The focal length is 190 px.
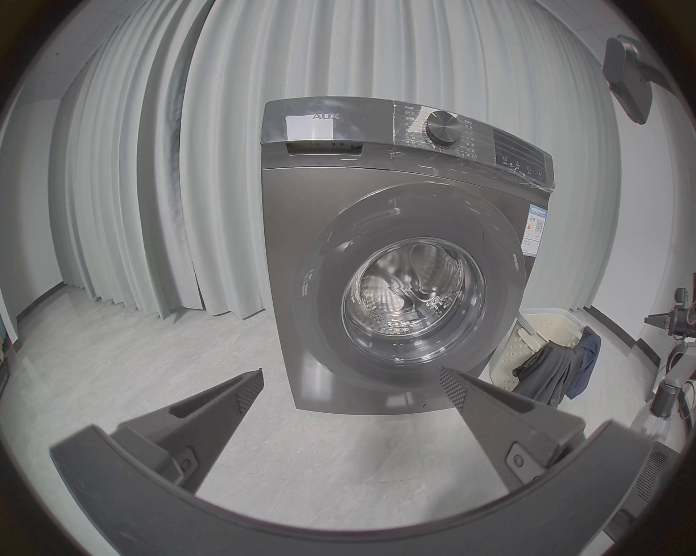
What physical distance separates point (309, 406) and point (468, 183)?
0.726m

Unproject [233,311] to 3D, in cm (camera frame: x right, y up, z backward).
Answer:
(-68.7, -20.8, -102.4)

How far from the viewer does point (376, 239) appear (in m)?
0.300

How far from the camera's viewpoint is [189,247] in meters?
0.822

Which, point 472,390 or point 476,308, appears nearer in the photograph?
point 472,390

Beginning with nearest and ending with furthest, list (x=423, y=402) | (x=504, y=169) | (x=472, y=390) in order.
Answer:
(x=472, y=390) < (x=504, y=169) < (x=423, y=402)

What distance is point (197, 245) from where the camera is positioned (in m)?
0.824

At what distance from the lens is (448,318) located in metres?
0.449

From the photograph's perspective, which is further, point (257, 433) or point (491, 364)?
point (491, 364)

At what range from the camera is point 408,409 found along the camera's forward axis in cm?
53.9

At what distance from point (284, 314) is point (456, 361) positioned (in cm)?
41.6

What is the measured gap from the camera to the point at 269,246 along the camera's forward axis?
33.0 cm

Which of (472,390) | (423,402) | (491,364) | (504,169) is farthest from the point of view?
(491,364)

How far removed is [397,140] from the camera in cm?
24.2

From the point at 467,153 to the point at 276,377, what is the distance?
90.4 cm

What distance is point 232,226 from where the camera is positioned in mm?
817

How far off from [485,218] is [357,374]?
0.416 meters

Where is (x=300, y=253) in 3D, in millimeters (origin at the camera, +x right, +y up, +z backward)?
(-85, 43, -335)

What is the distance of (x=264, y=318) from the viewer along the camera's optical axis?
1044 mm

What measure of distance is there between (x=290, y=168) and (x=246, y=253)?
0.781 metres

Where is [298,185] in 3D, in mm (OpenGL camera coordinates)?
(-80, 149, -284)

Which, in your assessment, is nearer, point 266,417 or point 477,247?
point 477,247

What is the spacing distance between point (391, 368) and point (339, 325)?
185mm
